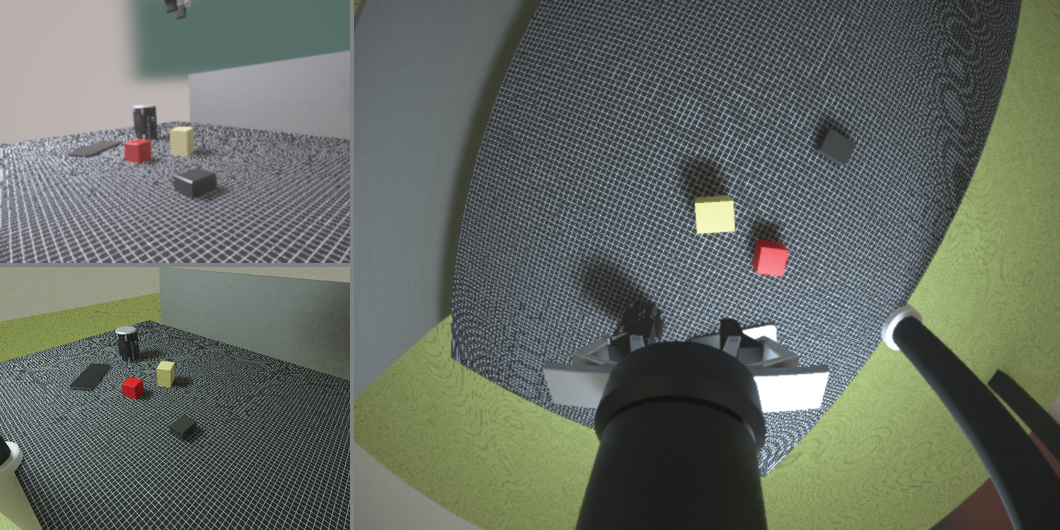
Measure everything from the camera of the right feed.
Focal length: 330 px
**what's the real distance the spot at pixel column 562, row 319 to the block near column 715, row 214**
33.4 cm

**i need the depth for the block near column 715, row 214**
42.8 cm

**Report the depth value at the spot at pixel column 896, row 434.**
175.8 cm

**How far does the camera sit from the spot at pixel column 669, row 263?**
51.0 cm

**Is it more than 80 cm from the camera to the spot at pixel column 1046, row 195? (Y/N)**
Y

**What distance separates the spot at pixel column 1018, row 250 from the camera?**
134.0 cm

